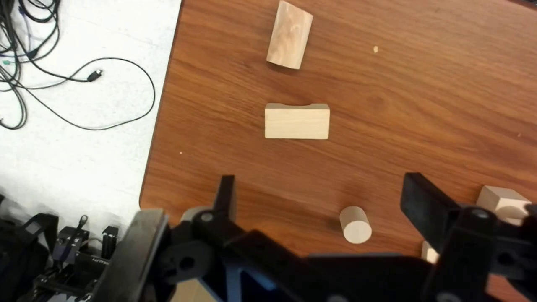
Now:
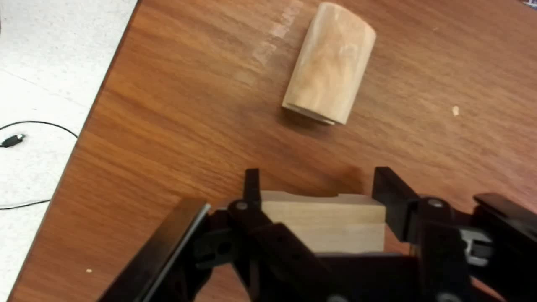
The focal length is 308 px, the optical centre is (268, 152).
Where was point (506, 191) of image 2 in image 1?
[409, 97]
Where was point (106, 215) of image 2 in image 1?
[184, 125]
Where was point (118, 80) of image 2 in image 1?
[178, 53]
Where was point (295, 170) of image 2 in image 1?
[279, 94]
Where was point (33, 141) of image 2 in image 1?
[109, 74]
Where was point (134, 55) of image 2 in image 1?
[184, 37]
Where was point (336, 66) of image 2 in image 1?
[289, 38]
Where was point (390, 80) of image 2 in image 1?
[332, 34]
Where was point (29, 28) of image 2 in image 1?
out of view
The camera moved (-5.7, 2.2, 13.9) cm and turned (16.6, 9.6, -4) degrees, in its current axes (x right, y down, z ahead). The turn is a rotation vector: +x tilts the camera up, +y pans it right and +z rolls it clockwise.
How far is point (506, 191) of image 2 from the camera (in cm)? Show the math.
In image 1: (409, 97)
Lens distortion: small
Without the rotation = (409, 97) rotated by (-16.6, -9.6, 4) degrees = (350, 195)
Disparity in x = 350 - 506 = -156 px
Pixels from centre = 350 - 268 = 82 px
Depth = (focal length × move right - pixels from centre × move ahead) / disparity = (308 × (-5.7) - 82 × 13.9) / (-156) = (-1755.6 - 1139.8) / (-156) = -2895.4 / (-156) = 18.6 cm
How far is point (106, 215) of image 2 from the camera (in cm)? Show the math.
In image 1: (184, 125)
Lens distortion: small
Without the rotation = (184, 125) rotated by (-16.6, -9.6, 4) degrees = (122, 208)
Disparity in x = 122 - 106 = 16 px
Pixels from centre = 122 - 268 = -146 px
Depth = (focal length × move right - pixels from centre × move ahead) / disparity = (308 × (-5.7) - (-146) × 13.9) / 16 = (-1755.6 - (-2029.4)) / 16 = 273.8 / 16 = 17.1 cm
